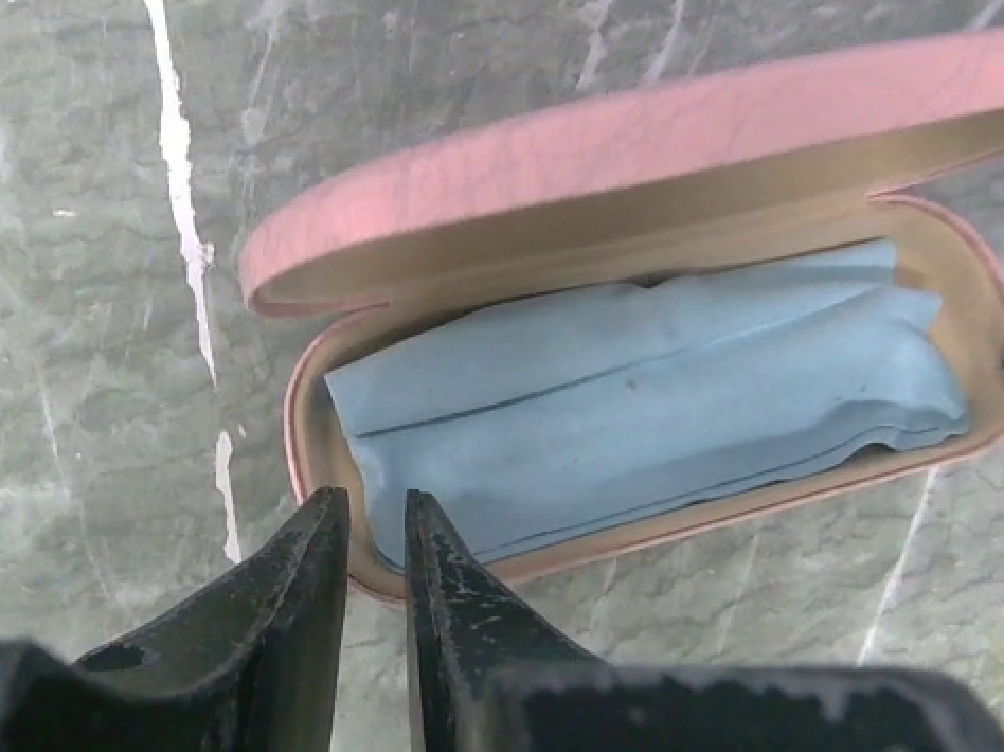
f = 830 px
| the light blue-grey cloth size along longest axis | 13.3 cm |
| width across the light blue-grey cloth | 5.1 cm |
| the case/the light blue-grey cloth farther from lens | The light blue-grey cloth |
